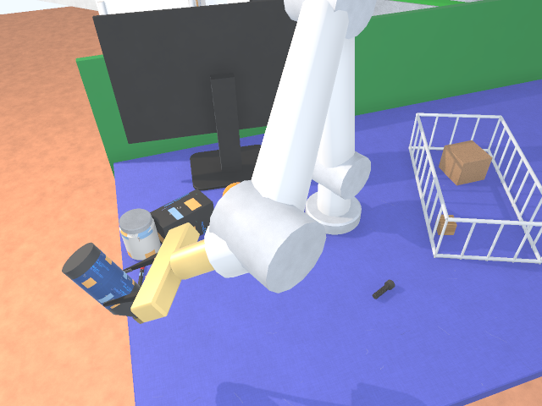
Question: 580 mm: is the surface at (202, 196) farther than that from the camera? Return a boolean.
Answer: True

Question: So how far is the box at (465, 162) from the monitor at (198, 78), in millimetres? Use a full sentence.
Answer: The vector from the box at (465, 162) to the monitor at (198, 78) has a length of 686 mm.

Question: What depth would a depth sensor at the camera report for the jar at (139, 233), in millimetres? Use a full sentence.
Answer: From the lens, the jar at (139, 233) is about 920 mm away.

Question: Next, the distance between the bolt at (384, 288) and the jar at (139, 233). Give it in millimetres. Use a full sentence.
Answer: Measured point to point, the bolt at (384, 288) and the jar at (139, 233) are 516 mm apart.

Question: Give me the range from the camera to the bolt at (384, 288). Give it in millimetres. Use a full sentence.
Answer: The bolt at (384, 288) appears at a camera distance of 880 mm.

Question: depth check: the surface at (305, 145) vs the surface at (346, 226), which is farther
Use a full sentence.
Answer: Between the surface at (305, 145) and the surface at (346, 226), the one lying at greater depth is the surface at (346, 226).

